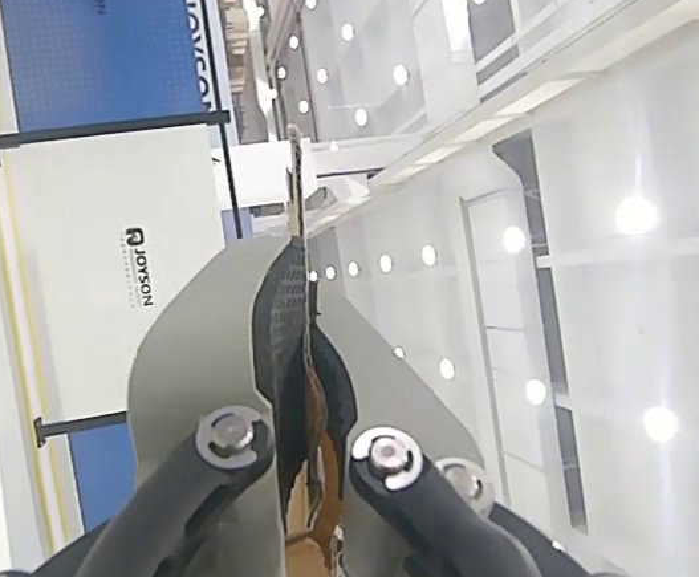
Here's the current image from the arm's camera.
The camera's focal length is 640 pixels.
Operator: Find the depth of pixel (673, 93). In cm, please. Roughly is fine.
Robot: Roughly 473 centimeters.
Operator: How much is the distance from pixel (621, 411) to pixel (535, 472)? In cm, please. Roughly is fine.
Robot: Roughly 127 centimeters.
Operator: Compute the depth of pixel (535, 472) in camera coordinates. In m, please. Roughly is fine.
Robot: Roughly 6.20 meters.
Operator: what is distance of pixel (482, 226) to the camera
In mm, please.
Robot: Roughly 6324 millimeters.
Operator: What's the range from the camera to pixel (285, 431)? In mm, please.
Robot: Roughly 115 millimeters.
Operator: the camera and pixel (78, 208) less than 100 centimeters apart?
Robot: Nope.
